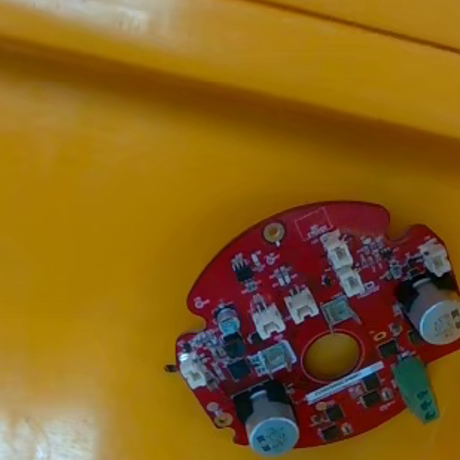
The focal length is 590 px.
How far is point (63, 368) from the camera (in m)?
0.195
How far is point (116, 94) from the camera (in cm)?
16.9
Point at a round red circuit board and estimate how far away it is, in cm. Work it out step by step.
Location: (328, 325)
Endpoints: (176, 356), (459, 292)
Size in the image = √((459 - 176)² + (356 - 292)²) = 290 px
Real size ≈ 8.8 cm
Distance = focal length × real size / size in the image = 590 × 8.8 / 290 = 17.9 cm
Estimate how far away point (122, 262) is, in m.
0.185
